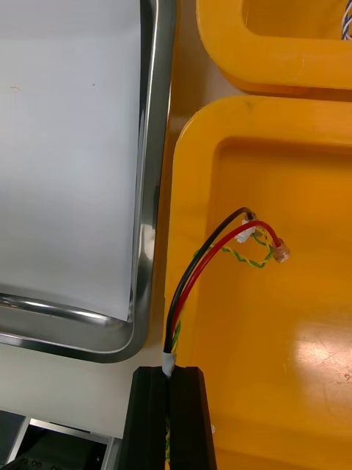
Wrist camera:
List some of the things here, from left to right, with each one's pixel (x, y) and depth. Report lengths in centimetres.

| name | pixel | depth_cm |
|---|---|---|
| silver metal tray | [67, 330] | 22.5 |
| white paper sheet | [70, 76] | 17.8 |
| yellow plastic tray | [272, 345] | 22.0 |
| yellow plastic tray | [272, 46] | 10.3 |

